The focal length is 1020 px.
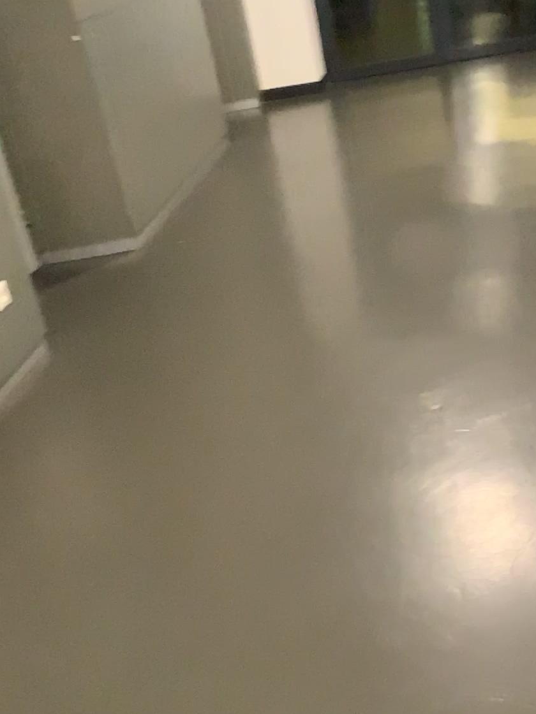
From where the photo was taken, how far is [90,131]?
4.74m

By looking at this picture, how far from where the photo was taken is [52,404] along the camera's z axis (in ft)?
11.6

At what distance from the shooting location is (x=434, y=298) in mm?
3617

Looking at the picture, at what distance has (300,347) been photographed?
3491 mm

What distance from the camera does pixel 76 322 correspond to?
4.22 metres

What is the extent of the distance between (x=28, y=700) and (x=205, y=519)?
2.13ft

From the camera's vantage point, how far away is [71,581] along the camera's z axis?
2.54m

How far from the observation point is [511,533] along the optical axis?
2324 millimetres

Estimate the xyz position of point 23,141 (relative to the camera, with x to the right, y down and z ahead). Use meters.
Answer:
(-1.12, -0.99, 4.67)

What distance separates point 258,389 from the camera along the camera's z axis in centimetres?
326

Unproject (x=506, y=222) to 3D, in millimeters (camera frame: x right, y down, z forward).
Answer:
(992, -558, 4186)

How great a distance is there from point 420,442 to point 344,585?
600 millimetres

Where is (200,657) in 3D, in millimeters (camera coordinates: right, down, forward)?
(-139, 624, 2179)

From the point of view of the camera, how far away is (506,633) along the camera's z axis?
2039mm
